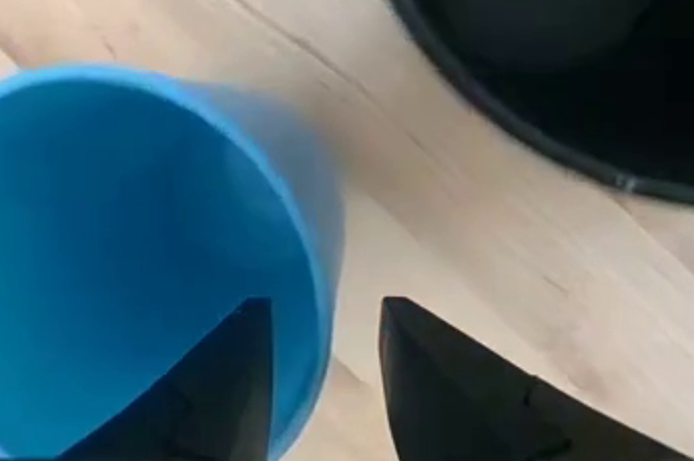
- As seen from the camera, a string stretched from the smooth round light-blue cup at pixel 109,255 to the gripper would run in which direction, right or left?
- Right
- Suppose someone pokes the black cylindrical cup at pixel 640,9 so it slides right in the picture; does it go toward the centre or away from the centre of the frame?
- Away from the centre
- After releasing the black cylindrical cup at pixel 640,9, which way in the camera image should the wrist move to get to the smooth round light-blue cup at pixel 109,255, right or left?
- Left
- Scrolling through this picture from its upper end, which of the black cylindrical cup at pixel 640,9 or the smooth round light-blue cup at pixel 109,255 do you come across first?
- The black cylindrical cup
